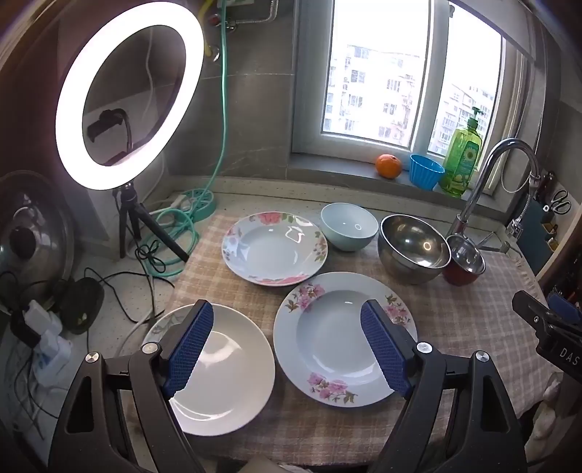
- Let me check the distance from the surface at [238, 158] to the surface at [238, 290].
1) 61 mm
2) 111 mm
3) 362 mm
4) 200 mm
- 3)
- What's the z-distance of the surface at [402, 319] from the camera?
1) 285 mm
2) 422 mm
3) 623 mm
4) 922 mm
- 1)
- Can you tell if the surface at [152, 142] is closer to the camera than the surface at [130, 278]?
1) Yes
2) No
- 1)
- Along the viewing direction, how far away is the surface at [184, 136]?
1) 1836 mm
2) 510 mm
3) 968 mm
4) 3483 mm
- 2)
